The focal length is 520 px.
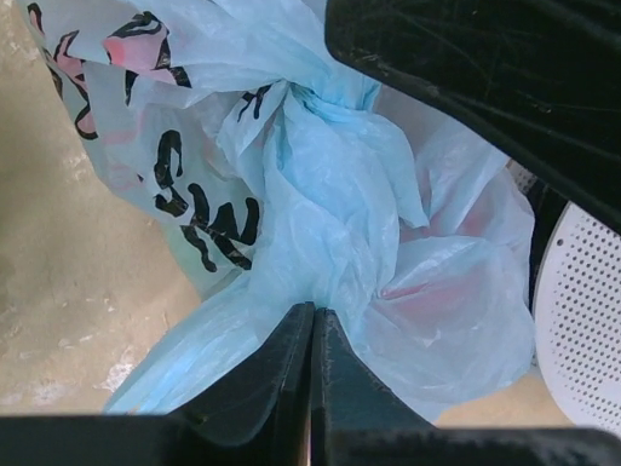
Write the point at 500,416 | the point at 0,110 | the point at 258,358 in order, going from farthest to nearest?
the point at 500,416
the point at 0,110
the point at 258,358

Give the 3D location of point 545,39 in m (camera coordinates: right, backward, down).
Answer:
(0.034, -0.072, -0.028)

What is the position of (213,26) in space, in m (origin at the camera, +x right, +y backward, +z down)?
(-0.024, -0.131, -0.052)

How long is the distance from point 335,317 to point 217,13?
8.1cm

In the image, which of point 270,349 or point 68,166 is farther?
point 68,166

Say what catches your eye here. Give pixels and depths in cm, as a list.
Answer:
- crumpled plastic bag [220,196]: 16.8 cm

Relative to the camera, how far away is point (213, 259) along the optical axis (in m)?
0.181

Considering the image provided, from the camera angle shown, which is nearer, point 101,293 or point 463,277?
point 463,277

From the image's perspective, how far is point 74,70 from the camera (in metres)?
0.156

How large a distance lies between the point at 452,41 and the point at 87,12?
108 millimetres

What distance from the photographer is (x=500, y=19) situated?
7.4cm

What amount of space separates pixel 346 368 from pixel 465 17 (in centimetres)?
6.3

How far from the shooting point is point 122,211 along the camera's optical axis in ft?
0.868

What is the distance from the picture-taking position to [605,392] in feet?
0.874

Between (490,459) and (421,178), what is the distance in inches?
5.97

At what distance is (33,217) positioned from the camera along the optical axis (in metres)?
0.258

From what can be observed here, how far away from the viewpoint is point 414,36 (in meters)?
0.083

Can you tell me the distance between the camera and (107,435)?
0.034 meters
